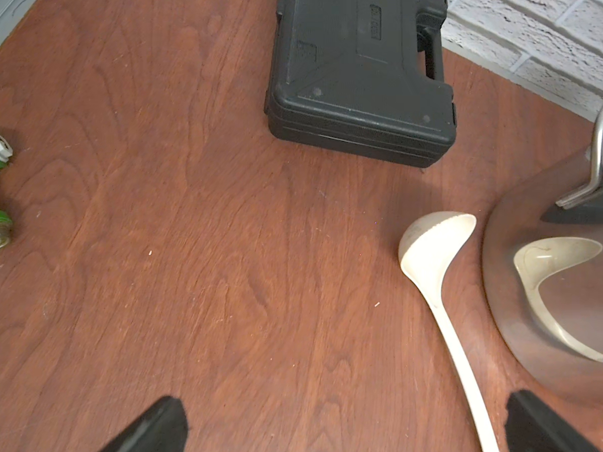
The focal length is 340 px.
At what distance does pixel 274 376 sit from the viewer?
11.66 inches

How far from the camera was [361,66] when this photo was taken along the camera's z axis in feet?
1.031

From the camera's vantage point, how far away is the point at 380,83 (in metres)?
0.313

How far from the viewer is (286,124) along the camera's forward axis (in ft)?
1.036

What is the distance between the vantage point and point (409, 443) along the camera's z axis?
0.298 meters

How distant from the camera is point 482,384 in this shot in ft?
1.049

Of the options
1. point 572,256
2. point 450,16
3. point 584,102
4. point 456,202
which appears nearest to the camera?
point 572,256

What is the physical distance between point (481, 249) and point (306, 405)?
0.236 m

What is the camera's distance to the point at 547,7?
37.6cm

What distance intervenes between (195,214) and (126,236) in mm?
55

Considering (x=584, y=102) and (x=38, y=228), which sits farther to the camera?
(x=584, y=102)

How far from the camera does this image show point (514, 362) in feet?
1.088

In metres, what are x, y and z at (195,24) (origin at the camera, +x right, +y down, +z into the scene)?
(-0.109, -0.201, 0.371)

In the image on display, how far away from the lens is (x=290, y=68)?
302 mm

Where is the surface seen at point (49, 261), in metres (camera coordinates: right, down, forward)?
(-0.191, 0.024, 0.294)

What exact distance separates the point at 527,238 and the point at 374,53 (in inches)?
8.68

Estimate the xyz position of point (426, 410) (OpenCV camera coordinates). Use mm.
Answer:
(117, 160, 307)

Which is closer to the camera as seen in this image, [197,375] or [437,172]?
[197,375]

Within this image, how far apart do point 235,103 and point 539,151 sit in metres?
0.393

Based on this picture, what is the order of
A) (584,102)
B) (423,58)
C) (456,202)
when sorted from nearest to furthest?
(456,202) < (423,58) < (584,102)

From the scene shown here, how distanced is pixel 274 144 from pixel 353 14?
14.6cm

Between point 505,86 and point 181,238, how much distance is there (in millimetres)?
452

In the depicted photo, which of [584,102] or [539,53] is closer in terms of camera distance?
[539,53]
